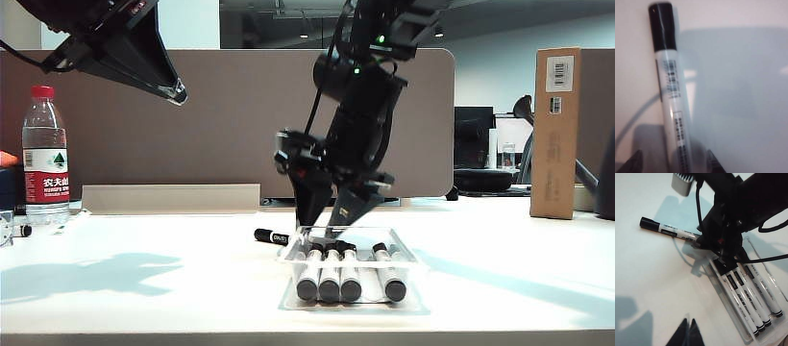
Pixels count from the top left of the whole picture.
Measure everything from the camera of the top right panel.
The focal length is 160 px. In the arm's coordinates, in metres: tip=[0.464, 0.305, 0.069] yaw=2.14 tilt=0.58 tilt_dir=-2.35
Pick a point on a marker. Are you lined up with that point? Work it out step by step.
Marker: pixel (670, 93)
Spot straight below the gripper: (674, 149)
Gap right in the picture ≈ -0.004 m
Gap up in the picture ≈ 0.032 m
Picture right, in the arm's axes = (cos(yaw), sin(yaw)) = (cos(2.14), sin(2.14)) = (-0.539, 0.842)
Picture up, in the arm's axes = (-sin(yaw), cos(yaw)) = (-0.842, -0.539)
Move = gap right × picture right + gap up × picture up = -0.004 × (-0.539, 0.842) + 0.032 × (-0.842, -0.539) = (-0.025, -0.021) m
Goal = tip + move = (0.464, 0.305) + (-0.025, -0.021) = (0.439, 0.284) m
Distance to move = √((-0.025)² + (-0.021)²) = 0.033 m
Lined up (within 0.02 m)? 0.033 ≥ 0.02, so no
